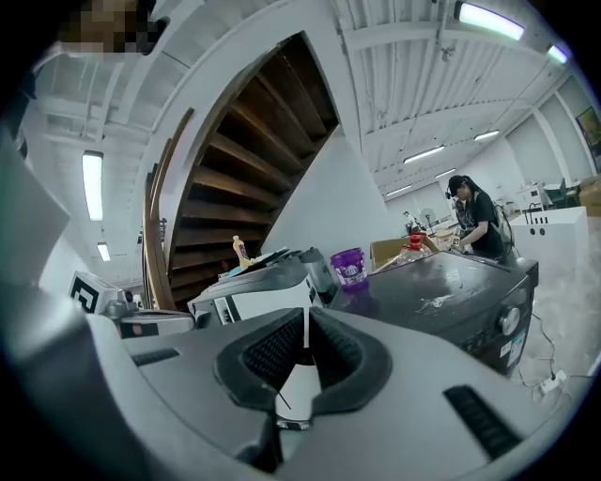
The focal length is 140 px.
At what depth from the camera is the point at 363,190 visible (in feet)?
5.316

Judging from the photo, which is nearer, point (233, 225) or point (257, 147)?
point (257, 147)

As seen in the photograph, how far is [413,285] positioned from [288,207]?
1.660 metres

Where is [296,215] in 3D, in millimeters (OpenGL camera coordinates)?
(-96, 313, -1835)

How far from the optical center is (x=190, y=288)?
4.936 ft

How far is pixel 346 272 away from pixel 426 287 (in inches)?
13.10

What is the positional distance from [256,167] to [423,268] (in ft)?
4.503

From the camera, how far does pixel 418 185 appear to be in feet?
12.709

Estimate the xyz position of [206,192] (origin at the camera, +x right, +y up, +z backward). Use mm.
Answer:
(-788, 384, -993)

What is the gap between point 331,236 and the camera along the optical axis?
5.670 ft

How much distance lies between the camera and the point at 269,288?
21.60 inches

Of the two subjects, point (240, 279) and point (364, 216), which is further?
point (364, 216)

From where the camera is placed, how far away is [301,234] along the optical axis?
1.830 m

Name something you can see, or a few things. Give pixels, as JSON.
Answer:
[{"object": "round dial", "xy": [511, 318]}]

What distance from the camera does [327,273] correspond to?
1408 millimetres

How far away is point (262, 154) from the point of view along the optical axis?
4.035 ft

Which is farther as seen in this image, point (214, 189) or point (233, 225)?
point (233, 225)

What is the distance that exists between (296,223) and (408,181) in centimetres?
442.3
